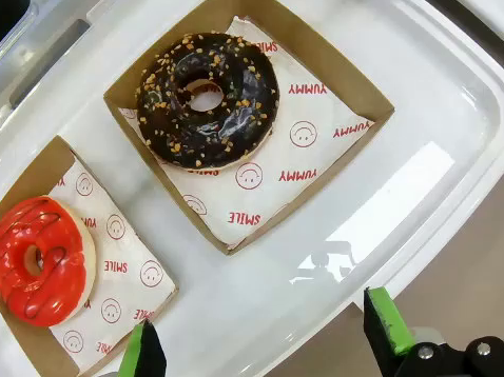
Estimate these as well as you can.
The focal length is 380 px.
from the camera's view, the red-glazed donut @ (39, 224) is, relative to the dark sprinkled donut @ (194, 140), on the left.
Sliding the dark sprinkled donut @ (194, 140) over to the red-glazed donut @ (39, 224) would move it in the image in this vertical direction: down.
